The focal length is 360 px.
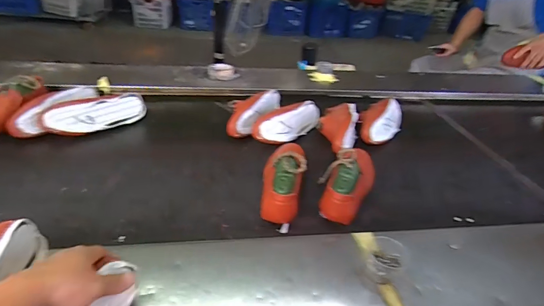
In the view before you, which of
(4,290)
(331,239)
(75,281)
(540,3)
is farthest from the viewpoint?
(540,3)

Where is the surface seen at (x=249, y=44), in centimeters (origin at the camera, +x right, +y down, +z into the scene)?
(-8.2, -39.8, 132.3)

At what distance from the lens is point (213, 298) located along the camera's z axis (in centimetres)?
51.9

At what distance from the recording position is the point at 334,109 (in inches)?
42.96

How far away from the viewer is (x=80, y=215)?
0.674 m

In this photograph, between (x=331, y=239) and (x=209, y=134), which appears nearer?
(x=331, y=239)

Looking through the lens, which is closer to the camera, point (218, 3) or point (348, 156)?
point (348, 156)

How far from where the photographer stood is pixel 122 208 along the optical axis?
0.709 metres

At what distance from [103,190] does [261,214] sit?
0.341m

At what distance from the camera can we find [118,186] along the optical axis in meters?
0.774

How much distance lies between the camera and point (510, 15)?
5.716 feet

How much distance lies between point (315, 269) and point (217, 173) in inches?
14.12

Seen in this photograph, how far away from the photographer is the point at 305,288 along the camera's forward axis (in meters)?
0.541

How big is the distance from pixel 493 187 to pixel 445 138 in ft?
0.705

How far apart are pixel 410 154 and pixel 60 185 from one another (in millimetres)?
876

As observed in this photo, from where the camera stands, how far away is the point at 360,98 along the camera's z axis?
131.1 centimetres

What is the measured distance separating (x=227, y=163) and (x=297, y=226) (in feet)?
0.854

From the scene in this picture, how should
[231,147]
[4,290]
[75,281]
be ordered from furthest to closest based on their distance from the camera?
[231,147] > [75,281] > [4,290]

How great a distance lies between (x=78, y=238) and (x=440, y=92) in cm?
129.1

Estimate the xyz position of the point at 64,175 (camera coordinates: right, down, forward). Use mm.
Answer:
(-459, 49, 796)

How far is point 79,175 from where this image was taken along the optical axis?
2.626 feet

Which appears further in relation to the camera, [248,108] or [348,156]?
[248,108]

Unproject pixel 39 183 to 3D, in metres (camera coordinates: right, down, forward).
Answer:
(-0.492, 0.064, 0.761)
